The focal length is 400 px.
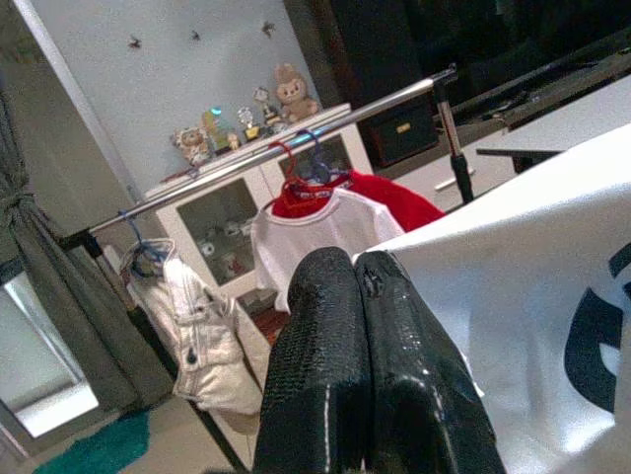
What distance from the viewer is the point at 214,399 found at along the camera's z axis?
66.9 centimetres

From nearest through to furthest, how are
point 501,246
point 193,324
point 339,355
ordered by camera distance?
point 339,355 → point 501,246 → point 193,324

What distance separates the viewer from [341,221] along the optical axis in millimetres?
703

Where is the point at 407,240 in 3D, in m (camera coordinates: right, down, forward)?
(0.025, 0.000, 0.109)

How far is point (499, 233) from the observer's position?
11.1 cm

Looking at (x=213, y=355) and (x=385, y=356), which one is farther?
(x=213, y=355)

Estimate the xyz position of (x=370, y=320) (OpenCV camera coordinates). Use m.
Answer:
(0.009, 0.014, 0.069)

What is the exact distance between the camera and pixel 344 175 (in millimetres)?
706

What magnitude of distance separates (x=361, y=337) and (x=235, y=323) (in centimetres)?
61.9

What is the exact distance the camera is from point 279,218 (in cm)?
77.8

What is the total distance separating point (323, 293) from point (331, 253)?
0.019m

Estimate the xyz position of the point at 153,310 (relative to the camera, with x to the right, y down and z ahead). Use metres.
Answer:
(-0.296, 0.130, 0.724)

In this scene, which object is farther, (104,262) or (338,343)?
(104,262)

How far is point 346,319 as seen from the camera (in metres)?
0.067

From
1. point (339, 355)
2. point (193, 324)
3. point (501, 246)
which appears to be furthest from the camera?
point (193, 324)

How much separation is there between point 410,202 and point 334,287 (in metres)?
0.614

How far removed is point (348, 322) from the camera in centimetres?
6.6

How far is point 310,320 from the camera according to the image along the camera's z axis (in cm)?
6.7

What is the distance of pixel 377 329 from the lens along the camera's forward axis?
0.218 ft

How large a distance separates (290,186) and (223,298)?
247 mm

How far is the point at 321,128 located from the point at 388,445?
681mm

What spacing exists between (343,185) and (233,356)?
0.348 metres

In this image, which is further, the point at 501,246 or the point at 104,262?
the point at 104,262
